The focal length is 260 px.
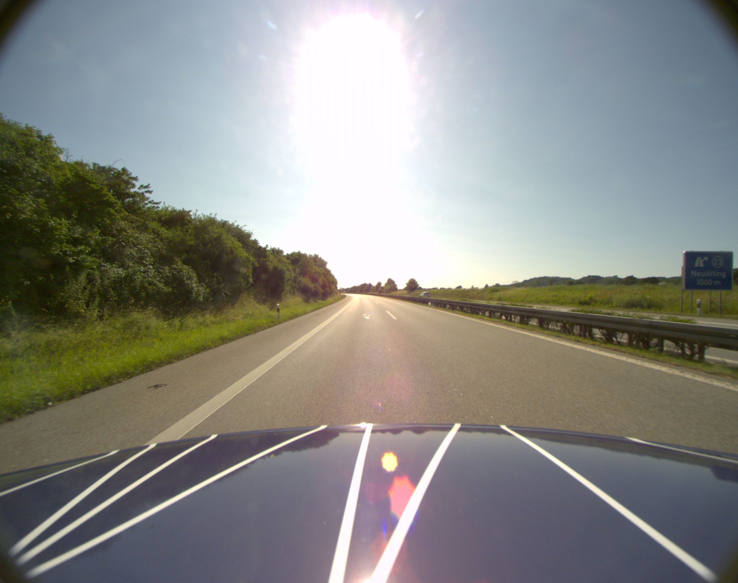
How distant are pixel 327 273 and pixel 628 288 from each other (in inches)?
2027

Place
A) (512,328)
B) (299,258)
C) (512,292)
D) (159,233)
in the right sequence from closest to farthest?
(512,328) → (159,233) → (512,292) → (299,258)

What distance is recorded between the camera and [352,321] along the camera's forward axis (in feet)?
47.5

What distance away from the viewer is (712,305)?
57.8ft

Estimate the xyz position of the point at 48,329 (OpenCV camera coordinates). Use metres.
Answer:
(-9.45, 1.03, 7.60)

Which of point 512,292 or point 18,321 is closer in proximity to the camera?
point 18,321

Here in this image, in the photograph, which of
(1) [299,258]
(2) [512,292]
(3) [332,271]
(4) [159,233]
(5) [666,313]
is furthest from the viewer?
(3) [332,271]

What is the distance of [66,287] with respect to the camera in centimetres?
829

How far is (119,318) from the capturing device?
9.80m

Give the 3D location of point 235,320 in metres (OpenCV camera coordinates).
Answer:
(-8.17, 1.56, 15.71)

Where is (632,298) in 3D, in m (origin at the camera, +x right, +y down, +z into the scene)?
(22.86, 0.38, 22.57)

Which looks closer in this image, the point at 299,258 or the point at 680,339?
the point at 680,339

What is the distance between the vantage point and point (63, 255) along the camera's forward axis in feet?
25.2

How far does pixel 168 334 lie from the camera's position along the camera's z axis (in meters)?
10.6

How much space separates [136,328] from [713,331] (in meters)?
23.7

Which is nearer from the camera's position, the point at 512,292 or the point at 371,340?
the point at 371,340

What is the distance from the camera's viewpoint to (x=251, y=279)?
21134 millimetres

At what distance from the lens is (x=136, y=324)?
31.8ft

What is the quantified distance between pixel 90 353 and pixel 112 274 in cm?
401

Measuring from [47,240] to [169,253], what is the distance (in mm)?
7292

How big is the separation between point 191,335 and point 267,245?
16773 millimetres

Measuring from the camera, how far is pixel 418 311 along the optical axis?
20551mm

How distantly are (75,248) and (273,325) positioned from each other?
7118mm
